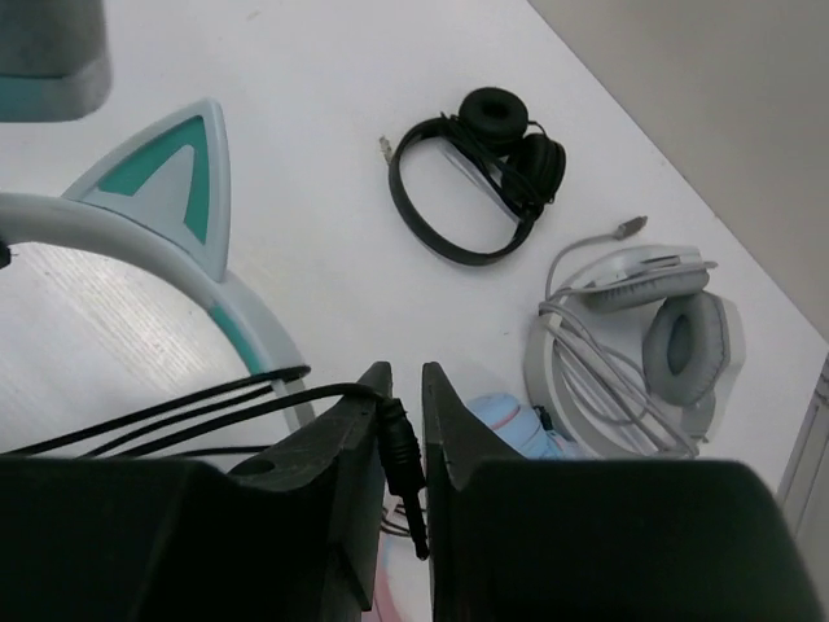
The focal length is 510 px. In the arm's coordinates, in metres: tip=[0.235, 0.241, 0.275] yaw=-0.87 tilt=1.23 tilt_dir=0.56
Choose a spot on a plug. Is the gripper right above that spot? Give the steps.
Plug: at (404, 467)
Where the gripper would land: (296, 440)
Offset right in the picture ≈ -0.008 m (measured in the arm's xy plane; from this camera angle, the point appears right of the landing spot)
Offset up in the picture ≈ -0.027 m
Picture right, in the arm's axes = (cos(yaw), sin(yaw)) = (cos(-0.87), sin(-0.87)) = (0.645, -0.764)
Picture up, in the arm's axes = (-sin(yaw), cos(yaw)) = (0.764, 0.645)
Move = offset right × picture right + offset up × picture up = -0.008 × (0.645, -0.764) + (-0.027) × (0.764, 0.645) = (-0.026, -0.011) m
New position = tip + move = (0.235, 0.241) + (-0.026, -0.011) = (0.209, 0.230) m
Length of the move = √((-0.026)² + (-0.011)²) = 0.028 m
Lined up (within 0.02 m)? 0.028 ≥ 0.02, so no
